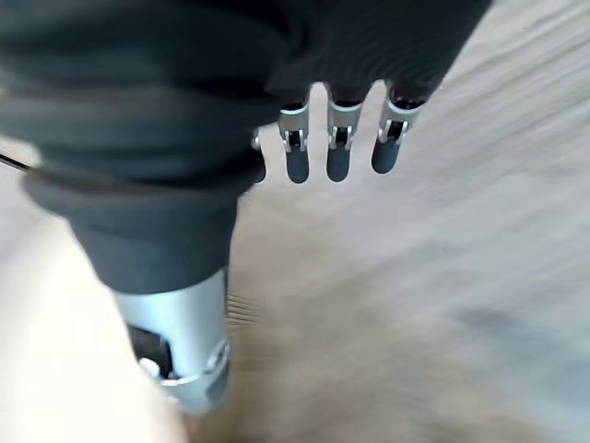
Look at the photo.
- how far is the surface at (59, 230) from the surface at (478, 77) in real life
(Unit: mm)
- 1038mm.
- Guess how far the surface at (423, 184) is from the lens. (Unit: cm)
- 62.5cm.
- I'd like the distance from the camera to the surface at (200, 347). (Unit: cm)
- 7.0cm.
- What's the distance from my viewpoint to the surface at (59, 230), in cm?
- 71.1cm.
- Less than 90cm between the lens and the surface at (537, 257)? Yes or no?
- Yes.
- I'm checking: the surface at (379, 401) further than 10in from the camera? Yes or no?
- Yes.
